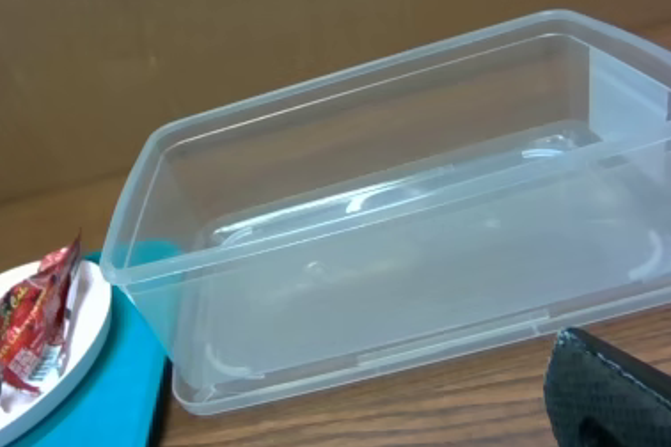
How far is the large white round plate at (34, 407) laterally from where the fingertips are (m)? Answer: left by 0.138 meters
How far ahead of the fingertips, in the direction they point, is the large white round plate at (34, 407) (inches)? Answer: about 6.6 inches
